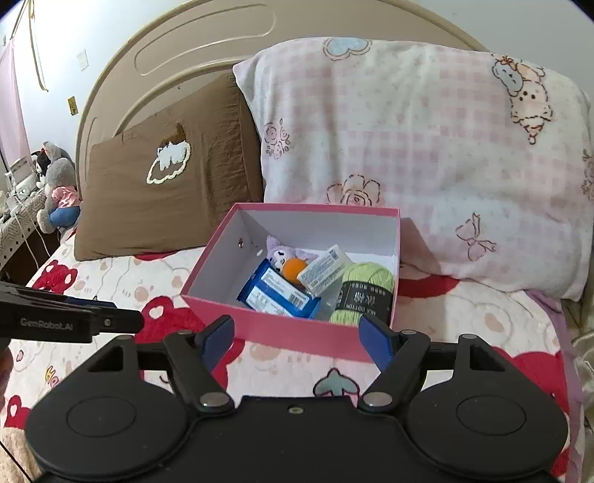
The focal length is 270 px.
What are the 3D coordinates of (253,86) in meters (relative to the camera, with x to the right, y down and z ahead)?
(-0.078, -0.324, 0.445)

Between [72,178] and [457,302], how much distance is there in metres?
1.52

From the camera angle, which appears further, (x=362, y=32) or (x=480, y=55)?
(x=362, y=32)

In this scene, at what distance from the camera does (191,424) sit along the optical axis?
0.05 m

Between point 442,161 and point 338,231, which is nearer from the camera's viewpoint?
point 442,161

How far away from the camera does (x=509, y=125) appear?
0.28 metres

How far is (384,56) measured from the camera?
32.2 centimetres

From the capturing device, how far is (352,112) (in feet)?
1.25

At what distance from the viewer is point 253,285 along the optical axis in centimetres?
44.5

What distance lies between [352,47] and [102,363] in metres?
0.47

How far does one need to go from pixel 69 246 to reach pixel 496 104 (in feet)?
3.90

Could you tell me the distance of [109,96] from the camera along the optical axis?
59.1 cm

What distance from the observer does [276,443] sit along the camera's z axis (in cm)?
4.5

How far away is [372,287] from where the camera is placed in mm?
347

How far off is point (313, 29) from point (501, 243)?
1.590 ft

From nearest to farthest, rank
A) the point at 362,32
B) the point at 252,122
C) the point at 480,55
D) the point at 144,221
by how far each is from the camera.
the point at 480,55
the point at 362,32
the point at 252,122
the point at 144,221

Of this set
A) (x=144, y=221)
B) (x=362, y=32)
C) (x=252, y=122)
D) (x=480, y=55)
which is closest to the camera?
(x=480, y=55)

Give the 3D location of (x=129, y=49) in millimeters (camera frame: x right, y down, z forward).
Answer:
(-435, -549, 471)

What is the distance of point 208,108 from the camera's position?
47.8cm

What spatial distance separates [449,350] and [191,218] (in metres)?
0.55

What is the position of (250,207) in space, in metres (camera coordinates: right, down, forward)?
(-0.079, -0.088, 0.480)

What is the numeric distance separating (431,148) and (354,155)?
12.6 cm
